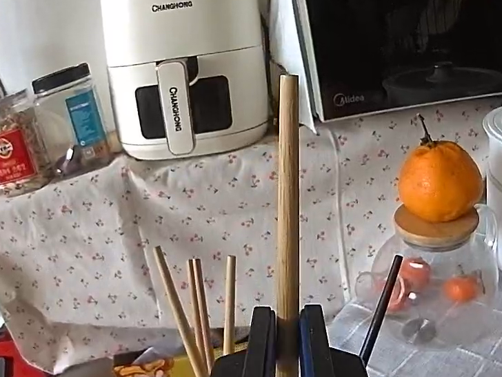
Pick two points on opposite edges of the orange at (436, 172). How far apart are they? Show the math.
True size: about 7.4 cm
Endpoints: (408, 210), (458, 145)
Size in pixels = sqrt((458 - 408)^2 + (210 - 145)^2) = 82 px
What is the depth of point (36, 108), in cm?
53.3
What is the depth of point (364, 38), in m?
0.494
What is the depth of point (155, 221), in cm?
59.1
